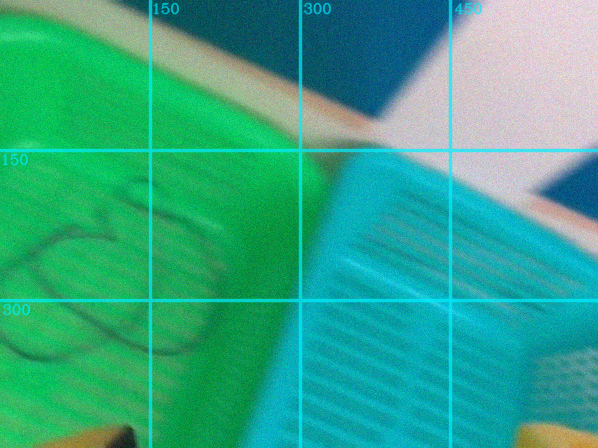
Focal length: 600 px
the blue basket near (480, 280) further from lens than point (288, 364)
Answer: yes
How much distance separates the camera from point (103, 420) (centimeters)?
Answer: 37.6 centimetres
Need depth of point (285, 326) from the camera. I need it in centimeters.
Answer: 33.4 centimetres
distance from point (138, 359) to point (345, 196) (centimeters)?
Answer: 17.5 centimetres
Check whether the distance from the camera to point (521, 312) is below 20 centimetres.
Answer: no
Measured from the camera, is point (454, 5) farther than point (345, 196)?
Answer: no
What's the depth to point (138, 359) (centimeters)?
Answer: 39.8 centimetres
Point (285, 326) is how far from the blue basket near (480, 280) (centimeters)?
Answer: 20.4 centimetres
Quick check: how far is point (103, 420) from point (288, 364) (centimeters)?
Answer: 13.8 centimetres
